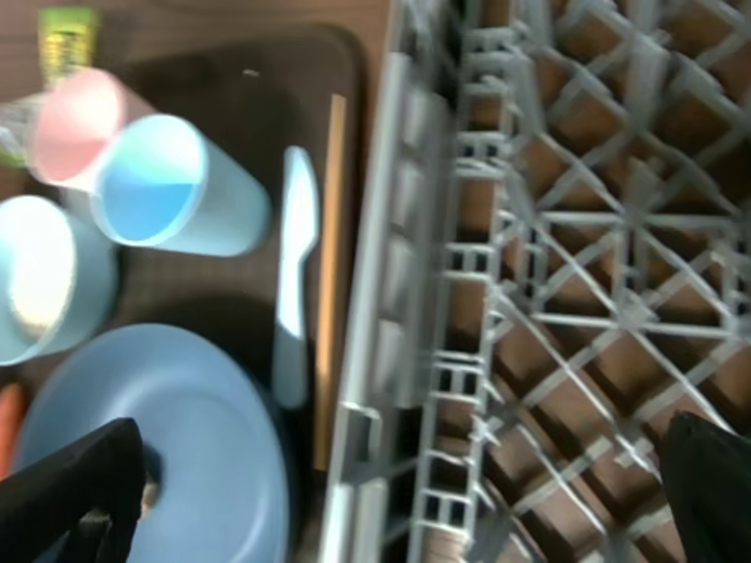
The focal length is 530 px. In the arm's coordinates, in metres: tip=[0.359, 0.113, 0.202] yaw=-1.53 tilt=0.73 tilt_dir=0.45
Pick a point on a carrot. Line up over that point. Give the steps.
Carrot: at (8, 401)
Spot straight below the gripper: (529, 414)
Offset right in the picture ≈ -0.380 m
Offset up in the picture ≈ 0.002 m
Picture right, in the arm's axes = (cos(yaw), sin(yaw)) = (cos(-1.53), sin(-1.53)) = (0.041, -0.999)
Picture up, in the arm's axes = (-sin(yaw), cos(yaw)) = (0.999, 0.041)
Move = offset right · picture right + offset up · picture up = -0.380 · (0.041, -0.999) + 0.002 · (0.999, 0.041) = (-0.014, 0.380) m
Target = tip + move = (0.359, 0.113) + (-0.014, 0.380) = (0.345, 0.493) m
Distance to move = √((-0.014)² + 0.380²) = 0.380 m
Already lined up (within 0.02 m)? 0.380 ≥ 0.02, so no
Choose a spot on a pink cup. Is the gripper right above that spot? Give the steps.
Pink cup: at (94, 105)
Spot straight below the gripper: (529, 414)
Offset right in the picture ≈ -0.253 m
Offset up in the picture ≈ 0.187 m
Picture right, in the arm's axes = (cos(yaw), sin(yaw)) = (cos(-1.53), sin(-1.53)) = (0.041, -0.999)
Picture up, in the arm's axes = (-sin(yaw), cos(yaw)) = (0.999, 0.041)
Move = offset right · picture right + offset up · picture up = -0.253 · (0.041, -0.999) + 0.187 · (0.999, 0.041) = (0.176, 0.260) m
Target = tip + move = (0.359, 0.113) + (0.176, 0.260) = (0.535, 0.373) m
Distance to move = √(0.176² + 0.260²) = 0.314 m
Lined up (within 0.02 m)? 0.314 ≥ 0.02, so no
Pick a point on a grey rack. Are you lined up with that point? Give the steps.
Grey rack: at (645, 218)
Spot straight below the gripper: (529, 414)
Offset right in the picture ≈ 0.065 m
Offset up in the picture ≈ 0.099 m
Picture right, in the arm's axes = (cos(yaw), sin(yaw)) = (cos(-1.53), sin(-1.53)) = (0.041, -0.999)
Picture up, in the arm's axes = (-sin(yaw), cos(yaw)) = (0.999, 0.041)
Move = offset right · picture right + offset up · picture up = 0.065 · (0.041, -0.999) + 0.099 · (0.999, 0.041) = (0.102, -0.061) m
Target = tip + move = (0.359, 0.113) + (0.102, -0.061) = (0.461, 0.052) m
Distance to move = √(0.102² + (-0.061)²) = 0.119 m
Lined up (within 0.02 m)? 0.119 ≥ 0.02, so no
